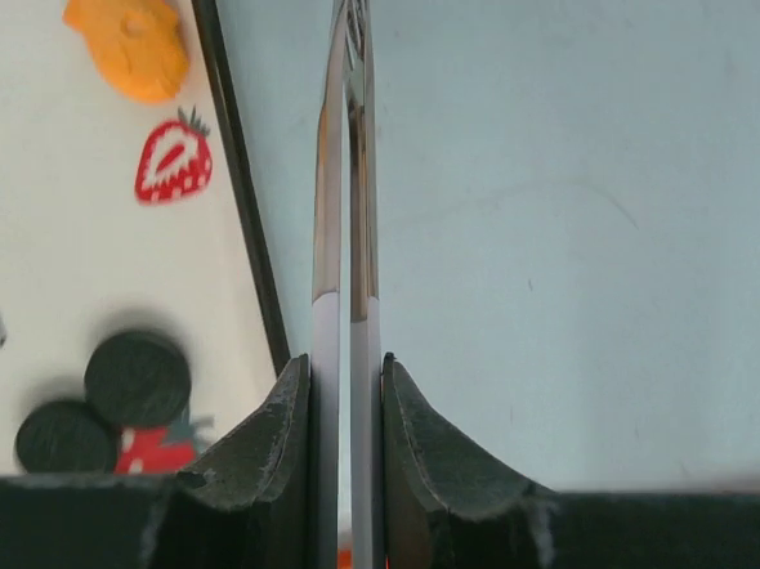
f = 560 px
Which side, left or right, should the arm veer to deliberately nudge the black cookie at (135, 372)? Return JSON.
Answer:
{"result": "left"}
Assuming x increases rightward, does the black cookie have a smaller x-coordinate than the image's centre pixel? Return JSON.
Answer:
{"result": "yes"}
